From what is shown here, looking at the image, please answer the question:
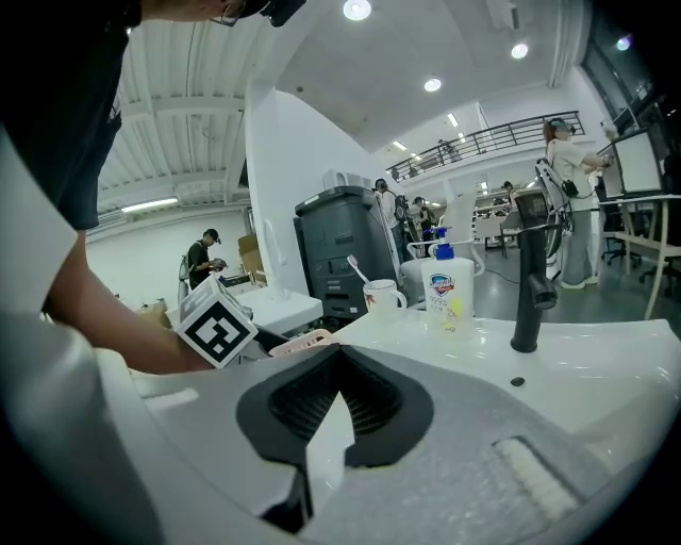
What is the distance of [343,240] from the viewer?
3.218ft

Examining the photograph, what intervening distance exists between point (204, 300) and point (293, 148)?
103.93 inches

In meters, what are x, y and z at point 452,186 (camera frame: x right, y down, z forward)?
(3.692, -2.722, 4.353)

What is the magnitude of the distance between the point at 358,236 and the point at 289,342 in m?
0.768

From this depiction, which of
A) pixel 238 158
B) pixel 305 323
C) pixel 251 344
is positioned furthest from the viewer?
pixel 238 158

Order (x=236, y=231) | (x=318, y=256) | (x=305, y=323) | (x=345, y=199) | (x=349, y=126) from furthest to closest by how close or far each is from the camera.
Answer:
(x=349, y=126)
(x=236, y=231)
(x=318, y=256)
(x=345, y=199)
(x=305, y=323)

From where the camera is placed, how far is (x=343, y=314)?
1086mm

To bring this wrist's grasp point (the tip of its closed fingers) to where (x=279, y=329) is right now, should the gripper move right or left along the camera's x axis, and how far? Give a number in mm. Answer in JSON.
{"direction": "left", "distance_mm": 174}

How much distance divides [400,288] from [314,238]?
763 millimetres

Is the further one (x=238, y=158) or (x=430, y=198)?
(x=430, y=198)

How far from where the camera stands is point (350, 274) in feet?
3.265

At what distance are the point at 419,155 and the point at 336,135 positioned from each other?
12.669 feet

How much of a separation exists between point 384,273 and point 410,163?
6.050 metres

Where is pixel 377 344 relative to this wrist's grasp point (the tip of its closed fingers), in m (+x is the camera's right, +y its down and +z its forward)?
(0.080, 0.096, 0.193)

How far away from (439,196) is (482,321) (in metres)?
6.077

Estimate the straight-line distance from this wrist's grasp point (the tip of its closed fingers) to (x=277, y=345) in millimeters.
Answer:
218

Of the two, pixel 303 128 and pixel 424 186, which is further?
pixel 424 186

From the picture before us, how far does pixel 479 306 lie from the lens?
116.9 centimetres

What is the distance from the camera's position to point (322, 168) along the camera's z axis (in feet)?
7.662

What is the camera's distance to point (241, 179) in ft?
8.660

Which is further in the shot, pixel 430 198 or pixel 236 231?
pixel 430 198

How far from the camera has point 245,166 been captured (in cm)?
226.8

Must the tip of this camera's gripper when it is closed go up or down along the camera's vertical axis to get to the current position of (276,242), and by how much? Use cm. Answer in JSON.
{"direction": "up", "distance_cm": 14.1}

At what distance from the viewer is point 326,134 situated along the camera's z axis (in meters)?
2.423

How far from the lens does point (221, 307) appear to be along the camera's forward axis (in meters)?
0.143

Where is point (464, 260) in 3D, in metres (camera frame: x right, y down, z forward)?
(0.202, -0.015, 0.226)

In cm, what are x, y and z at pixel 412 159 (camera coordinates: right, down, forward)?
(263.1, -404.8, 496.8)
